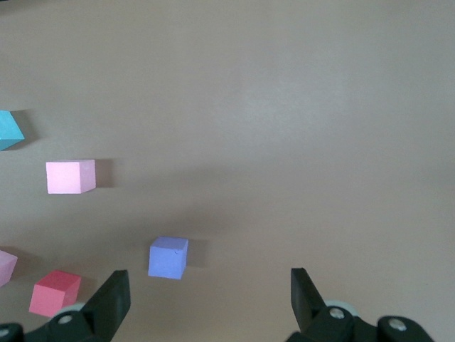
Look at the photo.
In the photo, does the light blue cube at (168, 251) lie right or left of the pink cube at (68, 176)?
a. right
b. left

a

Which way in the image, up or down, should the robot move the light blue cube at (168, 251) to put it at the pink cube at (68, 176)?
a. down
b. up

b

Is 0.2 m forward too far, in the sense that the gripper's fingertips would go past the pink cube at (68, 176)?
a. No
b. Yes

a

